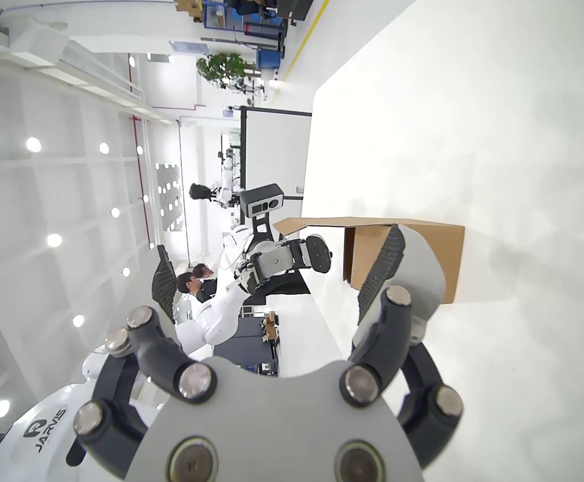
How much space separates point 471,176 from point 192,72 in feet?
22.97

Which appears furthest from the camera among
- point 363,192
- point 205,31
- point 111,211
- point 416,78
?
point 111,211

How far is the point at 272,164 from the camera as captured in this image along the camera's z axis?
38.39 inches

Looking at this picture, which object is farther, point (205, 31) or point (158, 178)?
point (158, 178)

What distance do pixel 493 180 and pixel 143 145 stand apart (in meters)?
7.13

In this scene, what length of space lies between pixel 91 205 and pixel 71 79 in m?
2.33

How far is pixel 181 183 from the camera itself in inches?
242.82

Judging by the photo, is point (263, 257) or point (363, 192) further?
point (363, 192)

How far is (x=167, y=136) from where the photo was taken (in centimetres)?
589.6

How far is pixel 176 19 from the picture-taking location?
3601 millimetres

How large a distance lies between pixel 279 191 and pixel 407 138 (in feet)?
0.64

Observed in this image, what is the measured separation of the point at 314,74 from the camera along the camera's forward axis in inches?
99.28

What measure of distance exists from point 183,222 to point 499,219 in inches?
268.07

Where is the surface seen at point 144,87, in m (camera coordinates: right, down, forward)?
(-3.435, -3.732, 5.440)

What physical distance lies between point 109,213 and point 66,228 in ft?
3.26

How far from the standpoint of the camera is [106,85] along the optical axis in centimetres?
418.2

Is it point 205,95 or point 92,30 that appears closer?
point 92,30

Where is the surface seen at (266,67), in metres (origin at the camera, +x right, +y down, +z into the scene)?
(-0.263, -3.435, 4.406)

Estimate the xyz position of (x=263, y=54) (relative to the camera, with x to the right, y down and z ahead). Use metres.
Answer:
(-0.318, -3.630, 4.285)

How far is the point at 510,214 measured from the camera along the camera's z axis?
16.2 cm

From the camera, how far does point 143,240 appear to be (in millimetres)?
5938

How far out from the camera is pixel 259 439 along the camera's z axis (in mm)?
49

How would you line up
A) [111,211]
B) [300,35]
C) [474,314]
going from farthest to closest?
[111,211], [300,35], [474,314]
